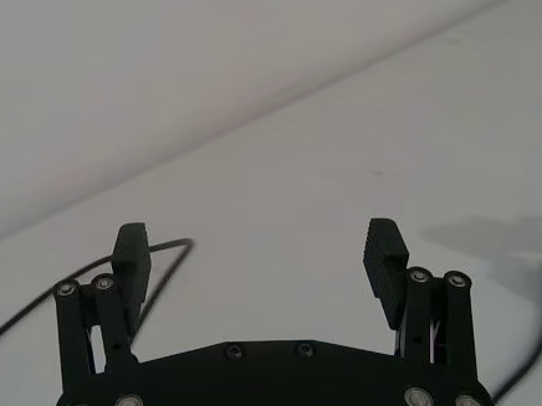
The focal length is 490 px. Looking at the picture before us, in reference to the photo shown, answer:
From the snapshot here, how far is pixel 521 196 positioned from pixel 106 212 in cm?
38.5

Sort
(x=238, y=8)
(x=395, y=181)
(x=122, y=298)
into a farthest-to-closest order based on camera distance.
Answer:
(x=238, y=8) > (x=395, y=181) > (x=122, y=298)

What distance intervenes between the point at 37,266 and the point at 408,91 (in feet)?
1.461

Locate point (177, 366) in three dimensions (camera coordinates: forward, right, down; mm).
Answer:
(112, -22, 38)

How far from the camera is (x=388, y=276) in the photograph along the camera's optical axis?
0.528 ft

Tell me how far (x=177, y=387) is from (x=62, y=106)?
431 mm

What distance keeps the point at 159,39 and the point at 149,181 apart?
15.3cm

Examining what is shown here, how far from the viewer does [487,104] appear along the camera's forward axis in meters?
0.506

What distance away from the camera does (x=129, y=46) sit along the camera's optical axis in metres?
0.495

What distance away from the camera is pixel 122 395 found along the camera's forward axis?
10.5 centimetres

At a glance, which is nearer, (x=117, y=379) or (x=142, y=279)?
(x=117, y=379)

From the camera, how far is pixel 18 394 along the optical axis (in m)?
0.353

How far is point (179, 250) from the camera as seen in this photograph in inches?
17.09

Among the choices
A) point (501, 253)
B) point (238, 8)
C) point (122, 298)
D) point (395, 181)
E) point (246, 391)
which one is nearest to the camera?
point (246, 391)

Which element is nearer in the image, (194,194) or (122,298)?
(122,298)

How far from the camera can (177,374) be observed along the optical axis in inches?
4.34

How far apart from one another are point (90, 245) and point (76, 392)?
1.293ft

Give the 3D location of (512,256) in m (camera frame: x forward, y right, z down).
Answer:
(0.334, 0.161, 0.036)

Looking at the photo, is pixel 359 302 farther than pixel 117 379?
Yes

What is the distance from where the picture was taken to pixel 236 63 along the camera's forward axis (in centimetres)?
58.2

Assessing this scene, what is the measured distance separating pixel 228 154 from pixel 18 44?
237mm

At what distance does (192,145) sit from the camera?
1.906 ft

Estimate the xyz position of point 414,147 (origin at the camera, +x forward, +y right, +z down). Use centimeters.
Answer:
(47.2, 13.5, -5.3)
